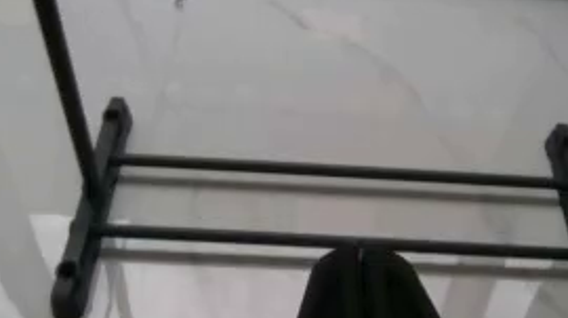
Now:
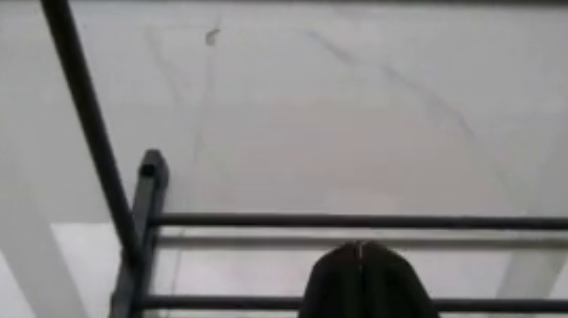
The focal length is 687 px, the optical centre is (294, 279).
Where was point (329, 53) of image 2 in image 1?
[290, 22]
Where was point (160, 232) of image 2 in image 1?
[121, 171]
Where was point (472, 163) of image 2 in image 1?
[417, 125]
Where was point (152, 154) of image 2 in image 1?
[117, 101]
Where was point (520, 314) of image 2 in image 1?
[451, 256]
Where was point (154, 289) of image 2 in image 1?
[112, 219]
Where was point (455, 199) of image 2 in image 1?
[399, 155]
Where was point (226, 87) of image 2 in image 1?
[191, 47]
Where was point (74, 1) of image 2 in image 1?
out of view
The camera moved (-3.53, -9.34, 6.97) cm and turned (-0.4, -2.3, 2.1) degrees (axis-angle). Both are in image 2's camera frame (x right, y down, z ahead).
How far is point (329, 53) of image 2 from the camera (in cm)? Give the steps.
In image 1: (290, 22)
Lens distortion: small
Without the rotation = (290, 22) rotated by (0.4, 2.3, -2.1) degrees = (308, 16)
Disparity in y = 16 − 53 = -37 px
Pixels from centre = 16 − 279 = -263 px
Depth = (focal length × move down − pixels from centre × move ahead) / disparity = (687 × (-9.34) − (-263) × 6.97) / (-37) = (-6416.58 − (-1833.11)) / (-37) = -4583.47 / (-37) = 123.9 cm
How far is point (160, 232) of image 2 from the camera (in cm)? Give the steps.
In image 1: (121, 171)
Lens distortion: small
Without the rotation = (121, 171) rotated by (0.4, 2.3, -2.1) degrees = (146, 173)
Disparity in y = 173 − 232 = -59 px
Pixels from centre = 173 − 279 = -106 px
Depth = (focal length × move down − pixels from centre × move ahead) / disparity = (687 × (-9.34) − (-106) × 6.97) / (-59) = (-6416.58 − (-738.82)) / (-59) = -5677.76 / (-59) = 96.2 cm
